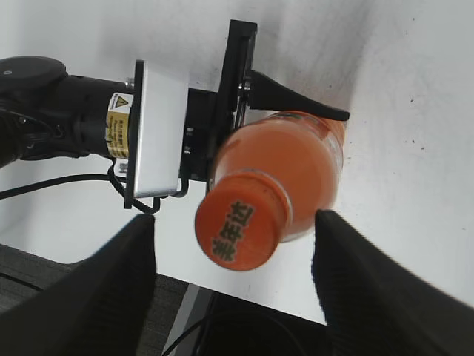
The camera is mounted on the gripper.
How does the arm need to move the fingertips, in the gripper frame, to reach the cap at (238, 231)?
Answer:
right 1mm / up 5mm / back 2mm
